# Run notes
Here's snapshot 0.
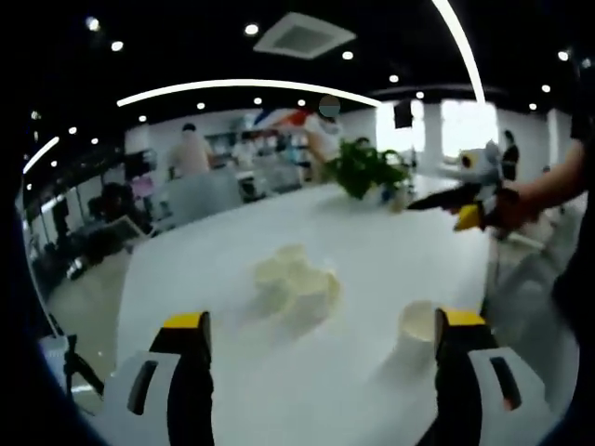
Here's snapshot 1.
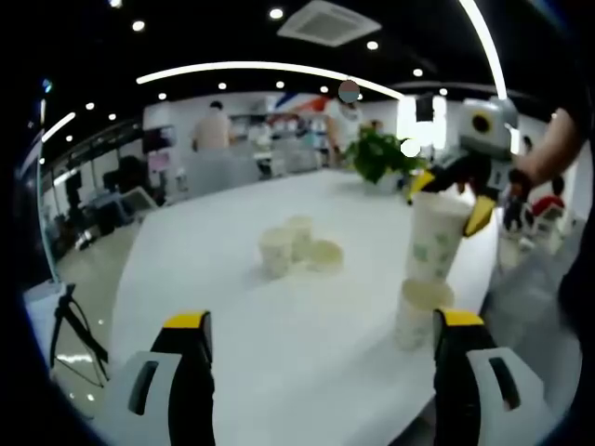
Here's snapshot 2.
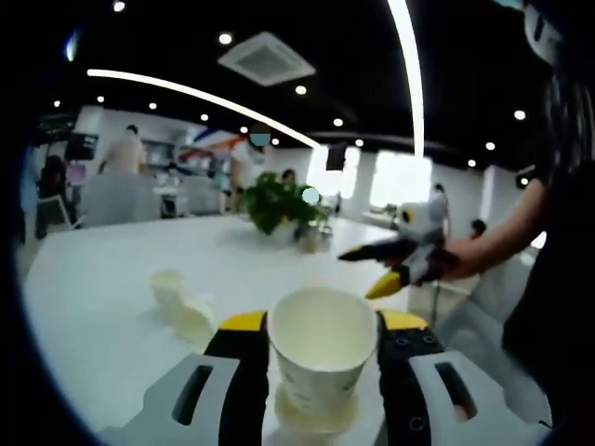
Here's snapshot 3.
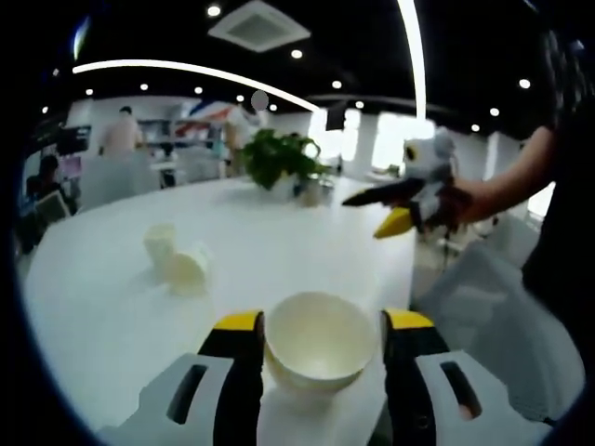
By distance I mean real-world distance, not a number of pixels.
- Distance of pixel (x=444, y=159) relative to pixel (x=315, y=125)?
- Approximately 604.9 centimeters.
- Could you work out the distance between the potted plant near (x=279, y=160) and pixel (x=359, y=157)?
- The distance is about 499.1 centimeters.
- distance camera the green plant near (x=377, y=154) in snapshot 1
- Looks like 74.1 centimeters.
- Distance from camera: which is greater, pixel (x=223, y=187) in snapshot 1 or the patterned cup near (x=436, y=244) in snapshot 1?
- That would be pixel (x=223, y=187) in snapshot 1.
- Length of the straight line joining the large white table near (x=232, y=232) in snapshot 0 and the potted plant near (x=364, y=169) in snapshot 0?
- About 60.1 centimeters.
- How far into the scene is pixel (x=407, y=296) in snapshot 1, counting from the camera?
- The depth is 19.8 centimeters.
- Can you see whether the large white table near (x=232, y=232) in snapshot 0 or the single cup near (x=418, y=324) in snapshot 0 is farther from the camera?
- That would be the large white table.
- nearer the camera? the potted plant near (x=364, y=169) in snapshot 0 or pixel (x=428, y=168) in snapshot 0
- Should be the potted plant near (x=364, y=169) in snapshot 0.
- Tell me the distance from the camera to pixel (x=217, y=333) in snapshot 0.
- Close to 30.7 centimeters.
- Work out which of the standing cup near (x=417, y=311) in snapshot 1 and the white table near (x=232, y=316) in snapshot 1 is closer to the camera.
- It looks like the standing cup is nearer.
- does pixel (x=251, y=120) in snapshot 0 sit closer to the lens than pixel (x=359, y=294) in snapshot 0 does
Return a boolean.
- False
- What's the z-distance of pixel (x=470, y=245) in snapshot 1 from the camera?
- I'd estimate 44.8 centimeters.
